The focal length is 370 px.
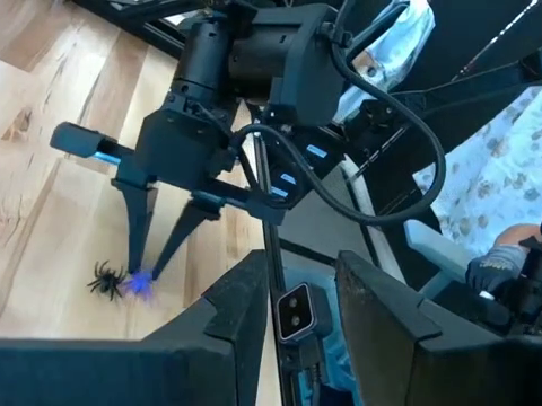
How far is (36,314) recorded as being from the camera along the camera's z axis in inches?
9.59

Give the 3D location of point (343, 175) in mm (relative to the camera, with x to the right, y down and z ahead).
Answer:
(615, -233, 3089)

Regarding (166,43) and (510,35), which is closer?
(166,43)

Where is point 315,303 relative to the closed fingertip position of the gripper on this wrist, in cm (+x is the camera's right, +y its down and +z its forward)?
(3.0, 7.1, 22.1)

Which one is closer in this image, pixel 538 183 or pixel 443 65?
pixel 538 183

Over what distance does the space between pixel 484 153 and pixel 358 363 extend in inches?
85.52

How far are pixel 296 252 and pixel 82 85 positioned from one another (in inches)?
62.17

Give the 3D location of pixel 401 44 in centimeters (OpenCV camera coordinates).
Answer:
(63.4, -77.1, 177.2)

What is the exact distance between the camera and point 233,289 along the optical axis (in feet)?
0.253

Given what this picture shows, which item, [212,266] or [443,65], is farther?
[443,65]

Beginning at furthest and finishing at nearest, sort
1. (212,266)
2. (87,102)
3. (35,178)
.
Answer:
1. (87,102)
2. (212,266)
3. (35,178)

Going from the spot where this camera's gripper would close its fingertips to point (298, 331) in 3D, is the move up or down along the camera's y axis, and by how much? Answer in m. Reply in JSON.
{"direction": "down", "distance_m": 0.094}

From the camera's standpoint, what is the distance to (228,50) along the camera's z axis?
273mm

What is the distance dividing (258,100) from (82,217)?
0.179 metres

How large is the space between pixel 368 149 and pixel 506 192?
139.5cm

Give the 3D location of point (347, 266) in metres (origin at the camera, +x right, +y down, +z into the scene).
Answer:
(0.019, 0.016, 0.092)

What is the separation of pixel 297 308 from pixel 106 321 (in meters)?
0.162

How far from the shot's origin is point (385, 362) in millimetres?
71

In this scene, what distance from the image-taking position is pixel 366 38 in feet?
5.697

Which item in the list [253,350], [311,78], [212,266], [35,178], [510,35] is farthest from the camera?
[510,35]

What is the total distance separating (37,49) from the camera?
41.0cm

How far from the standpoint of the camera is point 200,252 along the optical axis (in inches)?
14.27

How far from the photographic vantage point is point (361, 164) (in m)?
3.023

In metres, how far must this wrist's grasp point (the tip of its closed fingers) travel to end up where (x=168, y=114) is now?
0.189

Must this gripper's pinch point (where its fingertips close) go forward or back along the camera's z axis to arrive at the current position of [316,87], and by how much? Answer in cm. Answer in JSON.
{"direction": "forward", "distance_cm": 13.5}

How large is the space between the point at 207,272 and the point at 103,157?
14.1 cm

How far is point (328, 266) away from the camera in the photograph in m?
1.993
